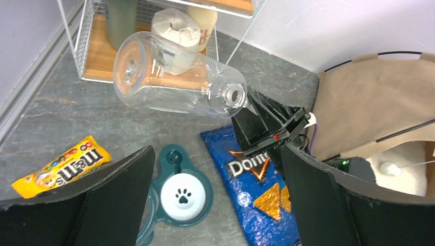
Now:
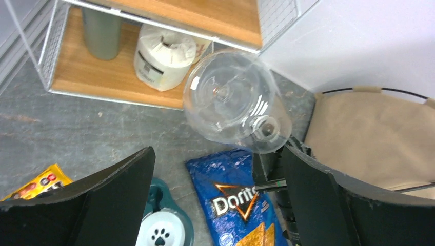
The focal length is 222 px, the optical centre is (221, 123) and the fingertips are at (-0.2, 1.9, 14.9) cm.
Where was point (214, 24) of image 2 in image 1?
out of view
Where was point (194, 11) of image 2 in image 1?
out of view
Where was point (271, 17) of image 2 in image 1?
out of view
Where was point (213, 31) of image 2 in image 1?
[210, 0]
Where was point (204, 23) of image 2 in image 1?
out of view
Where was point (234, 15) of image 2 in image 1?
out of view
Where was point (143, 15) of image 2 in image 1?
out of view
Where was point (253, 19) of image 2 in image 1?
out of view
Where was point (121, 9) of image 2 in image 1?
out of view
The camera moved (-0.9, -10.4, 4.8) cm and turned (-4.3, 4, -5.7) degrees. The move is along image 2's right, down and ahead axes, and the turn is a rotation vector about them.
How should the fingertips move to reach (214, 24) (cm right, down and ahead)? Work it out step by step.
In image 1: out of view, so can't triangulate
Depth: about 29.4 cm
Right of the camera: about -0.8 cm
Down from the camera: about -13.2 cm
From the fingertips = (right, down, depth) - fingertips = (-0.8, -13.2, 29.4) - (-0.2, 1.9, 14.9) = (-0.6, -15.1, 14.5) cm
If I closed now, would that point be between the fingertips? no
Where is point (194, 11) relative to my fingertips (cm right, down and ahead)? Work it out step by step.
In image 1: out of view, so can't triangulate
Depth: about 28.5 cm
Right of the camera = (x - centre x) * depth / focal length = (194 - 221) * 28.5 / 222 = -3.5 cm
Down from the camera = (y - centre y) * depth / focal length = (11 - 123) * 28.5 / 222 = -14.4 cm
From the fingertips = (right, down, depth) - fingertips = (-3.5, -14.4, 28.5) - (-0.2, 1.9, 14.9) = (-3.3, -16.3, 13.6) cm
If I closed now, would that point be between the fingertips? no
